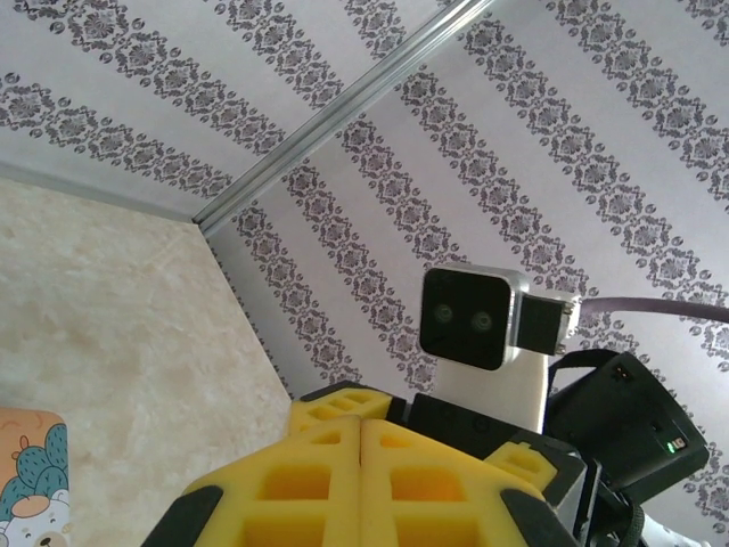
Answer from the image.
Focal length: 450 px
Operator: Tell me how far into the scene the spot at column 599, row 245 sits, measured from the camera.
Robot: About 690 mm
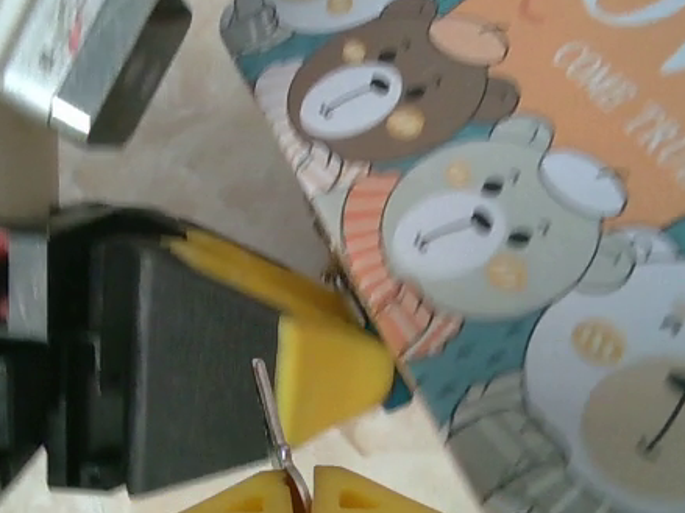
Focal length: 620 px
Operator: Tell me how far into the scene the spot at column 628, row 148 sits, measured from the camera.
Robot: About 135 mm
